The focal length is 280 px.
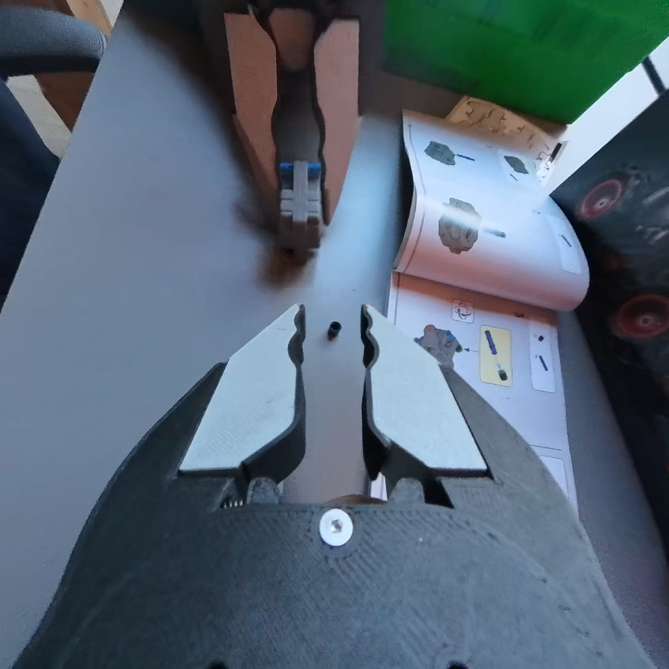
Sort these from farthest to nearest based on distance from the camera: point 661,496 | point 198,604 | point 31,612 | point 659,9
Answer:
point 659,9 > point 661,496 > point 31,612 > point 198,604

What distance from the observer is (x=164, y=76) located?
0.23 meters

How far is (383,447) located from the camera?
2.72 inches

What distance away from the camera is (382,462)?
0.07 m

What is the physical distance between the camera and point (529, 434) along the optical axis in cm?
17.7

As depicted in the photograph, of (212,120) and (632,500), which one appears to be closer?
(632,500)

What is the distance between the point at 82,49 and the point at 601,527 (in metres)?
0.66

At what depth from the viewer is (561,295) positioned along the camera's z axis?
0.19 metres

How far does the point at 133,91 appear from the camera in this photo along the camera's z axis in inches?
8.54

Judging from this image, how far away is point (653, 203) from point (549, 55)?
0.570ft

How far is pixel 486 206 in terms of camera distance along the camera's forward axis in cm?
18.9

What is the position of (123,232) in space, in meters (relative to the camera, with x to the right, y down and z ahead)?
(-0.135, -0.065, 0.180)

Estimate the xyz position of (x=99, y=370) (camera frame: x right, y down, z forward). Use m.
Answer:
(-0.128, 0.019, 0.153)

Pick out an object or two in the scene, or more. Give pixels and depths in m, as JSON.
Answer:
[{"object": "grey assembly", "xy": [300, 206], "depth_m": 0.160}, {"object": "open instruction booklet", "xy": [489, 224], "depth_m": 0.180}, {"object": "green box", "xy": [507, 54], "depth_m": 0.243}, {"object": "chair", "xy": [36, 47], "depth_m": 0.315}]

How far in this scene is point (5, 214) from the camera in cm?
19.0

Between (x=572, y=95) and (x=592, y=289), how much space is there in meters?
0.20

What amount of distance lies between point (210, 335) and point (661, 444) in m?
0.28

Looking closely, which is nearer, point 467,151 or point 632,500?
point 632,500
